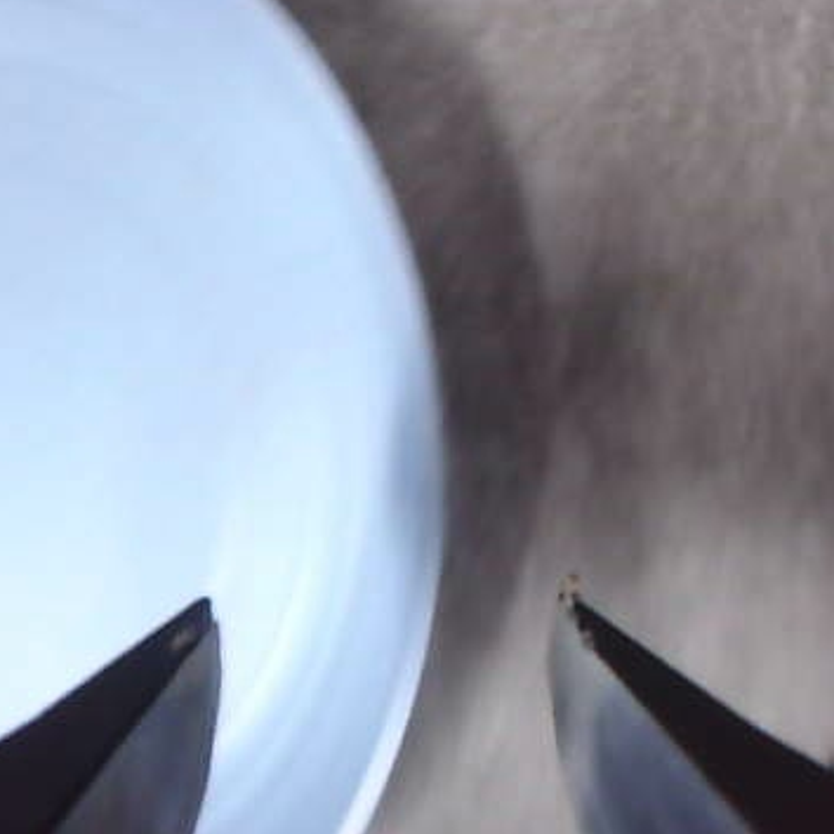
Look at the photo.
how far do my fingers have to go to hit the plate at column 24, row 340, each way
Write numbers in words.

Seven centimetres to the left, two centimetres up and eight centimetres forward

